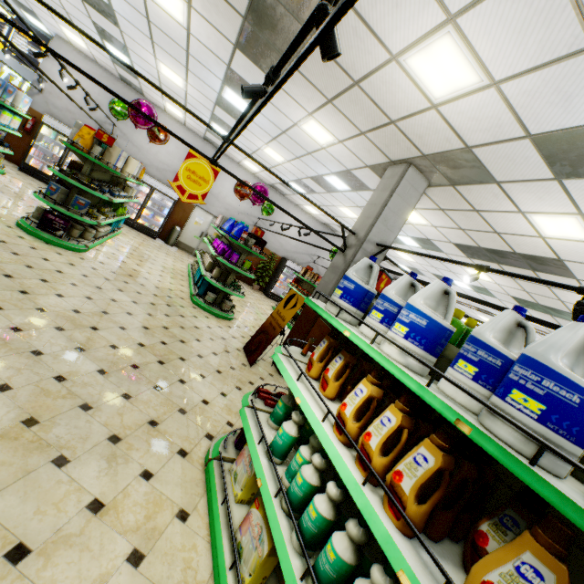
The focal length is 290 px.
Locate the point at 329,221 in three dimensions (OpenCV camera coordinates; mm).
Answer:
(1908, -3563, 14711)

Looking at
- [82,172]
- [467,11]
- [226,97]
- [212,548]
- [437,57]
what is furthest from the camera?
[226,97]

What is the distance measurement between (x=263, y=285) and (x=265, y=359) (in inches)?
347

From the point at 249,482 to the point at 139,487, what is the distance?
33.7 inches

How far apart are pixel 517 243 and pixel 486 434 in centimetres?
688

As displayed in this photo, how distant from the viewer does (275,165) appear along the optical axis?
10.9 m

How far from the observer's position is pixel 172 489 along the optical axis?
7.96 feet

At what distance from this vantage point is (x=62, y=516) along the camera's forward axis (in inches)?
72.8

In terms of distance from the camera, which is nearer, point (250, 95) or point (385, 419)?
point (385, 419)

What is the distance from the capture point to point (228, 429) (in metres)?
3.55

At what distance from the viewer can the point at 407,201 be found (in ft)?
19.4

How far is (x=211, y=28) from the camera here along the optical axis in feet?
17.2

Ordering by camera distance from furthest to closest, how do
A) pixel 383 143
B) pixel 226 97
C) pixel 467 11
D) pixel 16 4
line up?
pixel 16 4, pixel 226 97, pixel 383 143, pixel 467 11

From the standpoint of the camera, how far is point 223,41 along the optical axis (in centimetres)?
539

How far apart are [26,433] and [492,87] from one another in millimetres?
5580

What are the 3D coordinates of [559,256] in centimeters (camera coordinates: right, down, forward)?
(541, -71, 589)

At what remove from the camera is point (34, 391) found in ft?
8.40

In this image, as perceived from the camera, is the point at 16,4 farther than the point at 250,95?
Yes

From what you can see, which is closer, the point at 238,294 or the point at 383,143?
the point at 383,143

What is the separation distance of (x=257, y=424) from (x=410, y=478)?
154 cm

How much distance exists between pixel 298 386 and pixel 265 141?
29.1 ft

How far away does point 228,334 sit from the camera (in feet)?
22.1

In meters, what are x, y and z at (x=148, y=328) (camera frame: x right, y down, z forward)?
(-2.37, 0.61, 4.82)
